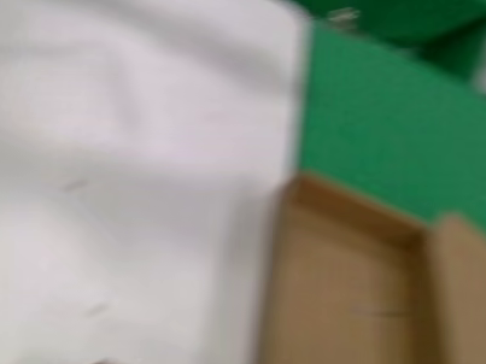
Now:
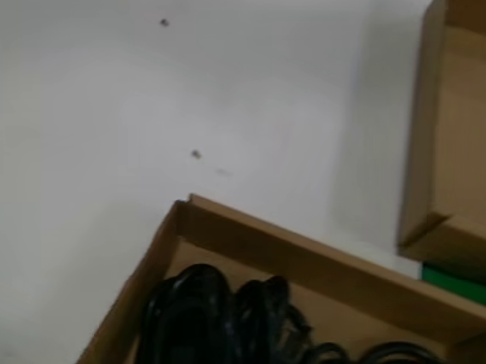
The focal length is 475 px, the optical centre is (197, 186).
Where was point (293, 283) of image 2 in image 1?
out of view
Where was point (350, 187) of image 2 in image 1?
[216, 340]
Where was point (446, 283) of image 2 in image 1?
out of view
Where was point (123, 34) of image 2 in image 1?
[40, 194]
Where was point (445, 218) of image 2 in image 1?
out of view
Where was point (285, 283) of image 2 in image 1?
out of view
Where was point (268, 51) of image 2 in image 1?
[159, 218]
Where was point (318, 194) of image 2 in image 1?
[192, 347]
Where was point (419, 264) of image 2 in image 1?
out of view
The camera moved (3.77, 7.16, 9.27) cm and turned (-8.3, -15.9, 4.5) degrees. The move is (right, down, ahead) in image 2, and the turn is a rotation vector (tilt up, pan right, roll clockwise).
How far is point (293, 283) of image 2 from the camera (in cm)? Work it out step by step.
Match in image 1: out of view, so can't triangulate
Estimated depth ~ 28.3 cm
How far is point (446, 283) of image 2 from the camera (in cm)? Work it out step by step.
Match in image 1: out of view, so can't triangulate
Estimated depth ~ 29.7 cm
